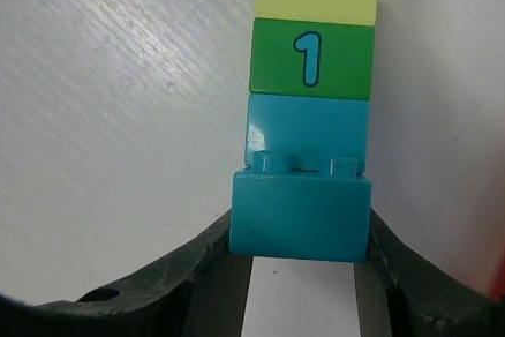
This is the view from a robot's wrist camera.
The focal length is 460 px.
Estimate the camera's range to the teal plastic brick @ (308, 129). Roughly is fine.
12 cm

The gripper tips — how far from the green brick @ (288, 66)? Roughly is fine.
5 cm

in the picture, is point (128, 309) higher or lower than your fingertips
lower

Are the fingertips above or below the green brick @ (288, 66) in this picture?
below

